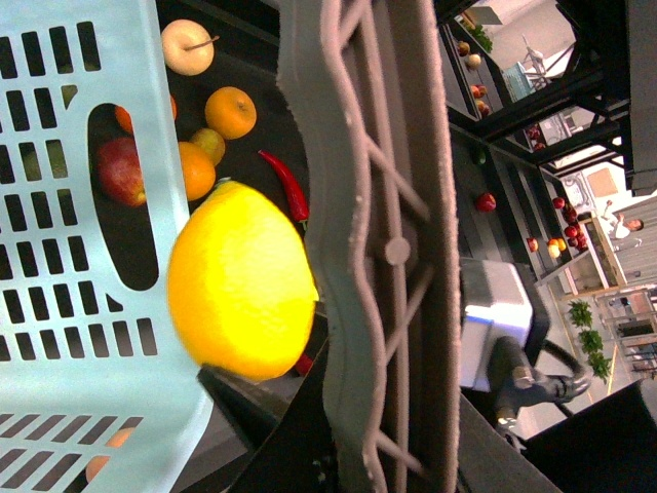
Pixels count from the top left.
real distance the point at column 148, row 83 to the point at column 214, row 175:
343 millimeters
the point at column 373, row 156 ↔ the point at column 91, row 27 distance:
228 millimeters
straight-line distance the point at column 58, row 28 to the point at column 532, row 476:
284 millimeters
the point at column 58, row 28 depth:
220 millimeters
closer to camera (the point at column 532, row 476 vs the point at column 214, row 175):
the point at column 532, row 476
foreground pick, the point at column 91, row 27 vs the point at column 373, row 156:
the point at column 373, row 156
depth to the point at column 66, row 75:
222 millimeters
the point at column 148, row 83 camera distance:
218 millimeters
